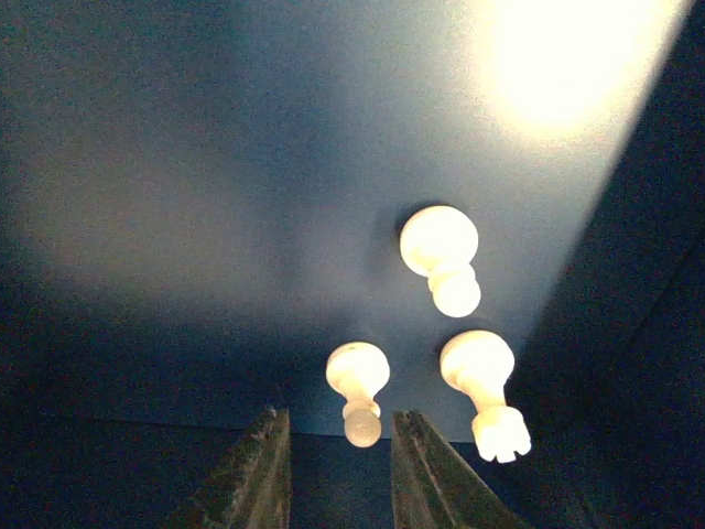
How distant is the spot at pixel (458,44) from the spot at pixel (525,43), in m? 0.01 m
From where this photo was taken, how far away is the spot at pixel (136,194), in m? 0.09 m
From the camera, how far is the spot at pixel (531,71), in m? 0.09 m
